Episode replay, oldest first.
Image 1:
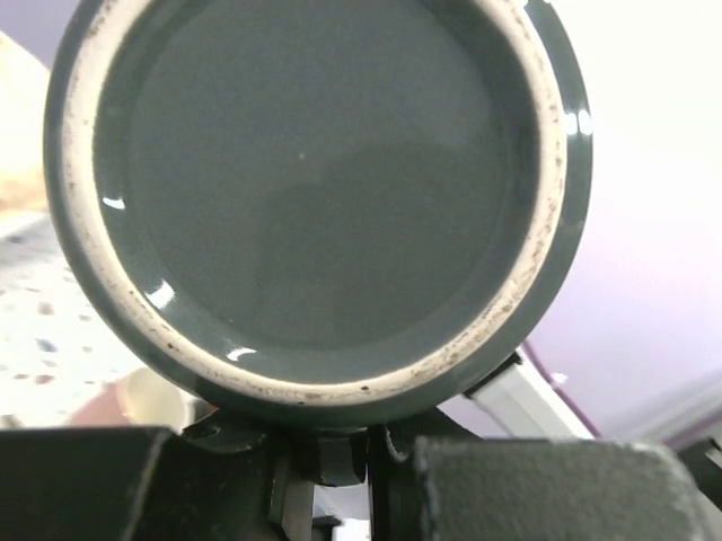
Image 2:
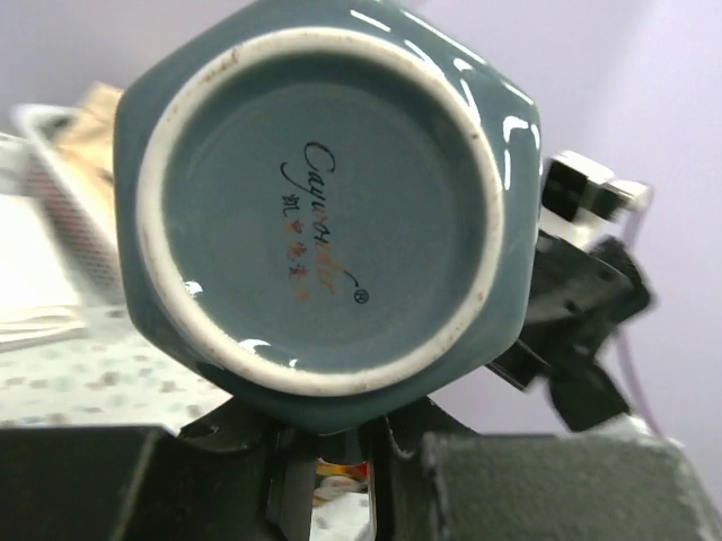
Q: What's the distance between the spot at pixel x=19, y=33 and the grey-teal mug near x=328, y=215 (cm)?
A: 65.4
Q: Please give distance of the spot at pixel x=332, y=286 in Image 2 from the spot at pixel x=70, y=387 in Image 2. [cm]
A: 50.8
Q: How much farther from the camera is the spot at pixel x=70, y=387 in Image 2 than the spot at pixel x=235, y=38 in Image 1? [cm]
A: 38.7
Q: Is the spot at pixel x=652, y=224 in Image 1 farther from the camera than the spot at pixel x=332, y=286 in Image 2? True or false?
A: true
